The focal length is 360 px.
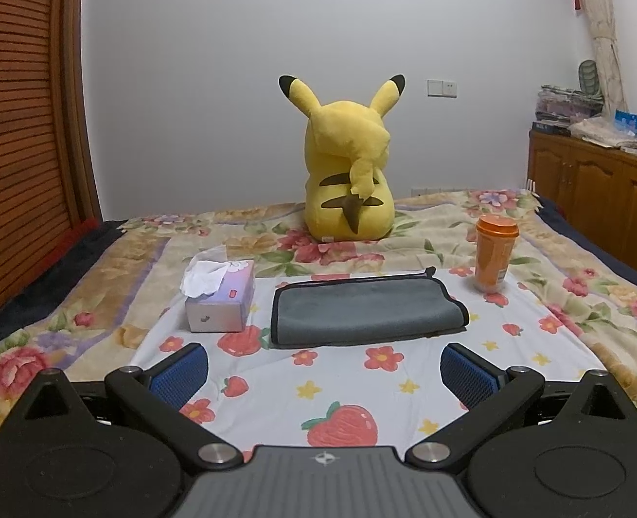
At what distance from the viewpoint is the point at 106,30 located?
4.753ft

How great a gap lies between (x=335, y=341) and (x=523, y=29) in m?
2.136

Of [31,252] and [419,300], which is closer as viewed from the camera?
[419,300]

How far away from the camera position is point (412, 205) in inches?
45.22

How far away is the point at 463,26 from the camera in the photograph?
156.3 cm

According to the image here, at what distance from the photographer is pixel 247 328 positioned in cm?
56.1

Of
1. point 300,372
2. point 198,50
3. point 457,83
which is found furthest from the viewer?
point 457,83

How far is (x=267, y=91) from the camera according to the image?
5.559ft

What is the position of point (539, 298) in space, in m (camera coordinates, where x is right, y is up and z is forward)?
(0.440, -0.079, 0.623)

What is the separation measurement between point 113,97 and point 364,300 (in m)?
1.852

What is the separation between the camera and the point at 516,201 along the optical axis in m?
1.126

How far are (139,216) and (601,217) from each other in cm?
243.5

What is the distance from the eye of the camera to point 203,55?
1584 mm

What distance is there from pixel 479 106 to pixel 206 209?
163.1 cm

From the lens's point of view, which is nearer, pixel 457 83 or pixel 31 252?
pixel 31 252

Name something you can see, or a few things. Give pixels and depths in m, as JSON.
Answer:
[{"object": "wooden cabinet", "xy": [629, 208], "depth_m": 1.092}, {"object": "yellow plush toy", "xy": [348, 188], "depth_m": 0.875}, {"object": "orange cup", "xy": [493, 259], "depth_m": 0.597}, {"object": "tissue box", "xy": [221, 298], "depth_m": 0.536}, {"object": "white flower-print cloth", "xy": [352, 393], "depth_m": 0.422}]

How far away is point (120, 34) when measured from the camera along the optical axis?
1.473m

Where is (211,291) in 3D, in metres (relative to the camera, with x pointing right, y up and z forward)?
(-0.166, -0.050, 0.543)
